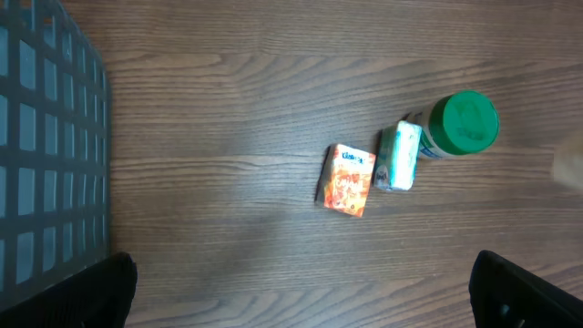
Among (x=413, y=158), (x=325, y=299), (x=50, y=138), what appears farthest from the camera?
(x=325, y=299)

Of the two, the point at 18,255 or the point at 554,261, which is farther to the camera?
the point at 554,261

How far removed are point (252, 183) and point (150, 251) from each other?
0.441ft

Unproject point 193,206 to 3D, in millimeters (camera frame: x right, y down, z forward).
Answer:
(-113, 47, 336)

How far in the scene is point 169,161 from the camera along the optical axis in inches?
13.20

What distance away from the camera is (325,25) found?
1.233ft

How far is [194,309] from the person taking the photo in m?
0.329

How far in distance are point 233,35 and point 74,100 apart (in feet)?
0.648

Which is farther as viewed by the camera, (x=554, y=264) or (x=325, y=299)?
(x=554, y=264)

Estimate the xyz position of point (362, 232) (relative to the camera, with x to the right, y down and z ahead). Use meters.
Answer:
(0.085, 0.083, 0.363)

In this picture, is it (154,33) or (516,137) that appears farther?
(516,137)

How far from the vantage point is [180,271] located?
32.9 cm

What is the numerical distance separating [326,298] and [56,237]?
275 mm

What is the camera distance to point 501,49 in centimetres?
41.3

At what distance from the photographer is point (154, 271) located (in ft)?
1.066

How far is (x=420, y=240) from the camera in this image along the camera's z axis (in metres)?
0.374

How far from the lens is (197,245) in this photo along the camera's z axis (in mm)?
334

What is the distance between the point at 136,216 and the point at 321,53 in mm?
291

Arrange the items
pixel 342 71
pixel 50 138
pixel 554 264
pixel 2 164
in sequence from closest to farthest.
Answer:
pixel 2 164 < pixel 50 138 < pixel 342 71 < pixel 554 264

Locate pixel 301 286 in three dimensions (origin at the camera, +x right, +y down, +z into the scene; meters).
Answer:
(0.010, 0.143, 0.348)

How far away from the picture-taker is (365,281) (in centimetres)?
36.0

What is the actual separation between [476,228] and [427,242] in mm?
74

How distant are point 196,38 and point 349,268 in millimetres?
331
